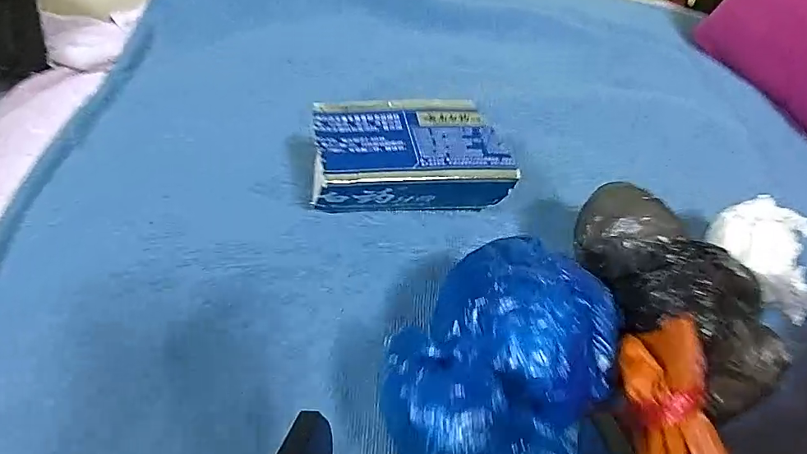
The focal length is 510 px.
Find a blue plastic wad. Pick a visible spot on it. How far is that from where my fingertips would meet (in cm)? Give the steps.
Where the fingertips would meet: pixel (450, 424), depth: about 13.1 cm
Blue plastic wad: pixel (502, 370), depth: about 14.9 cm
Ahead = object depth - fingertip depth = 14.9 - 13.1 = 1.8 cm
Right of the fingertips: about 1.6 cm
Down from the fingertips: about -1.2 cm
Straight-line distance = sqrt(ahead^2 + right^2 + down^2) = sqrt(1.8^2 + 1.6^2 + (-1.2)^2) = 2.7 cm
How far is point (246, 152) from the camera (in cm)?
26.5
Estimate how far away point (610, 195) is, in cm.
21.5
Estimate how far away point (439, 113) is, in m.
0.241
